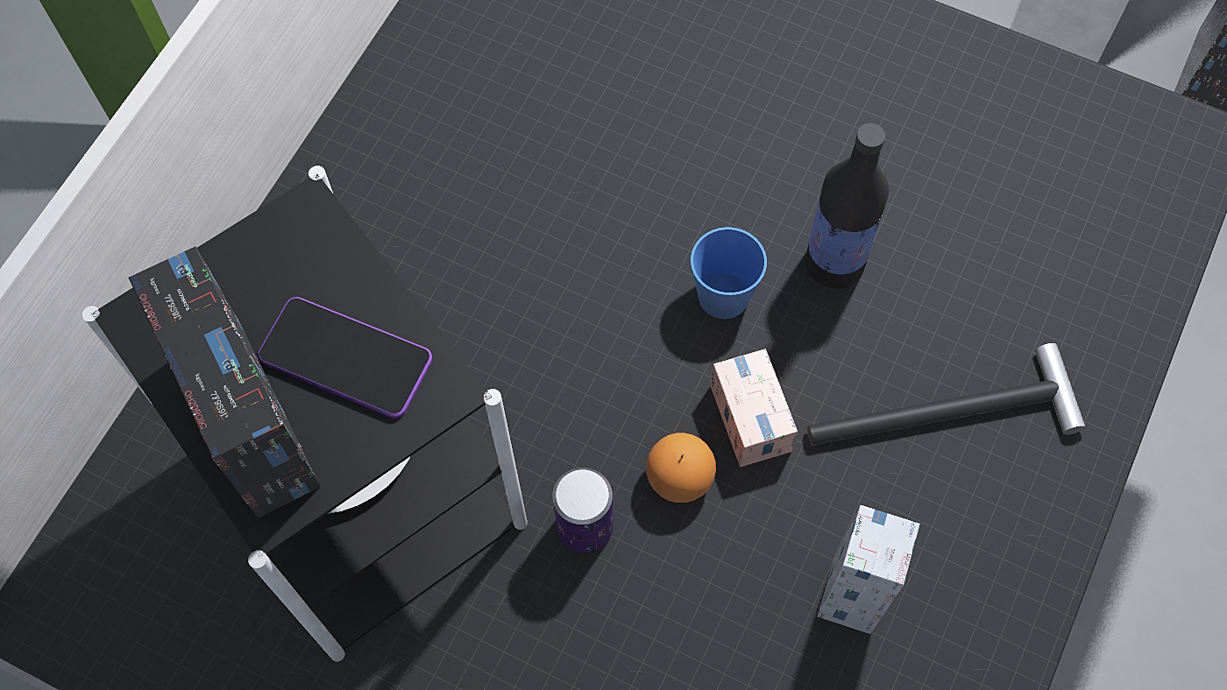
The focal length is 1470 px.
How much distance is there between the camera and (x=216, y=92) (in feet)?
5.53

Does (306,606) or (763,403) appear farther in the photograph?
(763,403)

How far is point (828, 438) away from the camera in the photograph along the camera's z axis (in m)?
1.75

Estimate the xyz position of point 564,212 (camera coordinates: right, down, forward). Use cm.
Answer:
(-6.3, -17.2, 190.0)

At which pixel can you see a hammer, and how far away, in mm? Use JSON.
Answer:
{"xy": [967, 405], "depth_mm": 1760}

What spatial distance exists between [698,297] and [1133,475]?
1.22 metres

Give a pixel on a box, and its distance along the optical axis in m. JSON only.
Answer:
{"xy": [223, 383], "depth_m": 1.202}

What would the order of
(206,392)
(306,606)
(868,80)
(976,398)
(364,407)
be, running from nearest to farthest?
(206,392) → (364,407) → (306,606) → (976,398) → (868,80)

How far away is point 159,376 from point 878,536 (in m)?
0.72

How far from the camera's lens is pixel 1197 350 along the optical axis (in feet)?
9.05

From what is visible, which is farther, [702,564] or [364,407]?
[702,564]

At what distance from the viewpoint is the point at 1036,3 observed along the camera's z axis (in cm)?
290.0

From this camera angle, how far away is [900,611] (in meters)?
1.68

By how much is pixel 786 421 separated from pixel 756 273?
200 millimetres

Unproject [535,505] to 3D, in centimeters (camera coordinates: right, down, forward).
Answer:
(-9.2, 19.0, 173.9)

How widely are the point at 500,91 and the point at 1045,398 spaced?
812 millimetres

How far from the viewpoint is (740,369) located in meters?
1.73

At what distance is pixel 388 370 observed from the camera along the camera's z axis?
1370 mm

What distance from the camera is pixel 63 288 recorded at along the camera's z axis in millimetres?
1563
